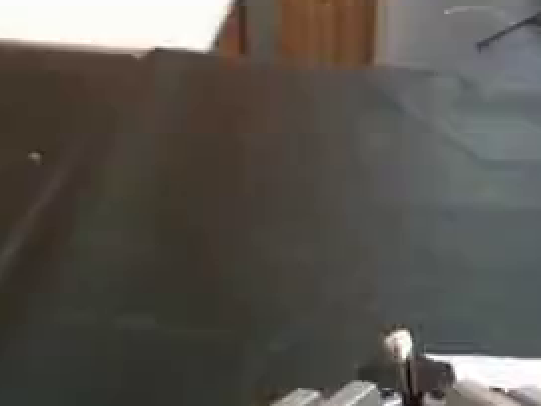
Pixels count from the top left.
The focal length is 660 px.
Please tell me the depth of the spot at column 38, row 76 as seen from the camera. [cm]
That's 39.3 cm.
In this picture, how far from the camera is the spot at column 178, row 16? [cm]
Maybe 46.3 cm.
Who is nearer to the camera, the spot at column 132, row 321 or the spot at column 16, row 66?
The spot at column 132, row 321 is nearer.
